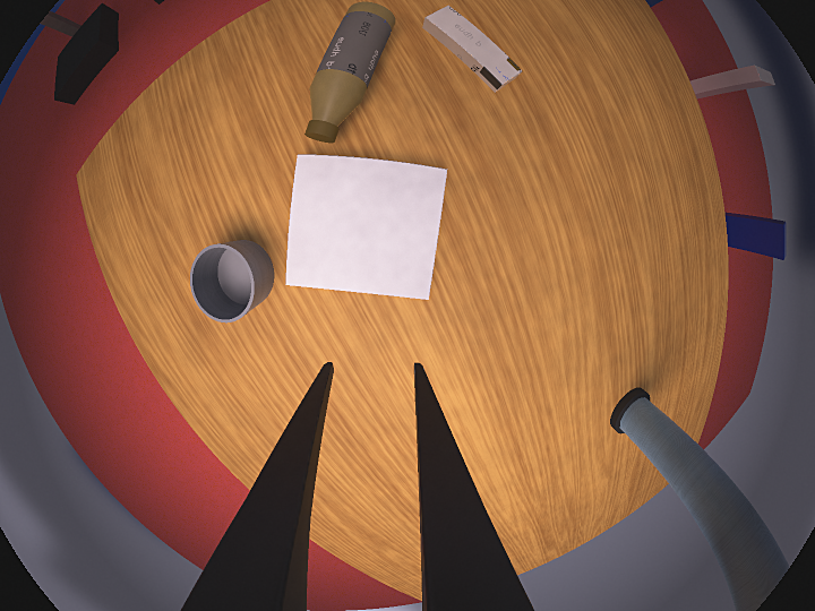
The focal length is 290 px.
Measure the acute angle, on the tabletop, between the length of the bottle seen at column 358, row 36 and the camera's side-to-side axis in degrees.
73°
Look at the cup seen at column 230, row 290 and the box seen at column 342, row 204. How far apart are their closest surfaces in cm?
2.1 cm
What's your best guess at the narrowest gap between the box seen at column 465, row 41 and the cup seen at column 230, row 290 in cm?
29.9 cm
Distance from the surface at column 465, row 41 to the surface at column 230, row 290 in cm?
37.3 cm
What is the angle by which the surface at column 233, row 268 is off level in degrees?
0°
